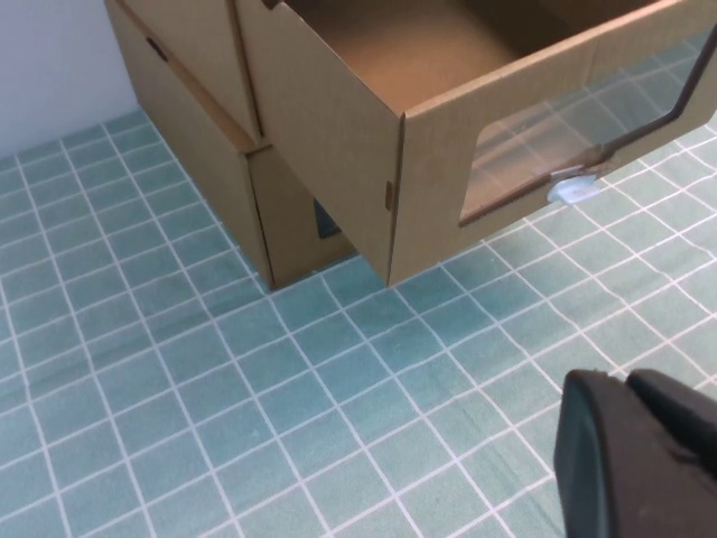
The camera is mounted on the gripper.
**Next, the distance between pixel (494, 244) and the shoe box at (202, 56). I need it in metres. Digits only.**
0.275

